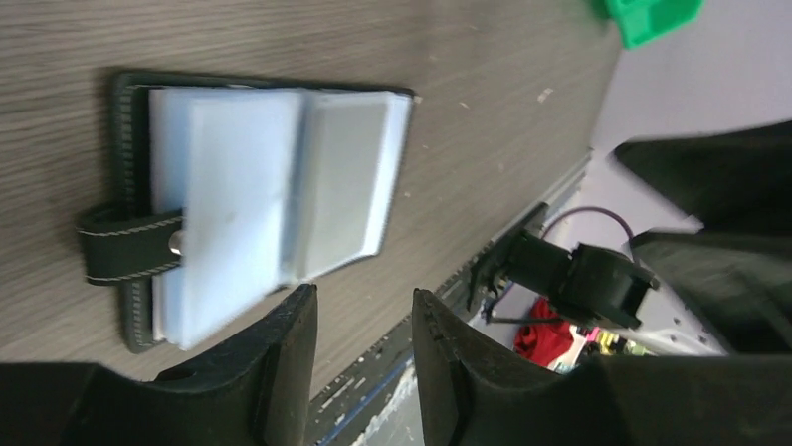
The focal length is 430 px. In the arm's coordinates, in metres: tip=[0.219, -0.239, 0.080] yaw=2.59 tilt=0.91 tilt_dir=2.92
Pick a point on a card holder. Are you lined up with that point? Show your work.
Card holder: at (125, 234)
Spot straight below the gripper: (257, 234)
Error right in the picture ≈ -0.049 m
Error up in the picture ≈ 0.028 m
Picture right, in the arm's axes = (cos(yaw), sin(yaw)) = (cos(2.59), sin(2.59)) = (-0.852, 0.524)
Picture up, in the arm's axes = (-sin(yaw), cos(yaw)) = (-0.524, -0.852)
Move = error right · picture right + error up · picture up = -0.049 · (-0.852, 0.524) + 0.028 · (-0.524, -0.852) = (0.027, -0.050) m
Target = tip + move = (0.219, -0.239) + (0.027, -0.050) = (0.246, -0.289) m
Length of the move = √(0.027² + (-0.050)²) = 0.057 m
Lined up (within 0.02 m)? 0.057 ≥ 0.02, so no
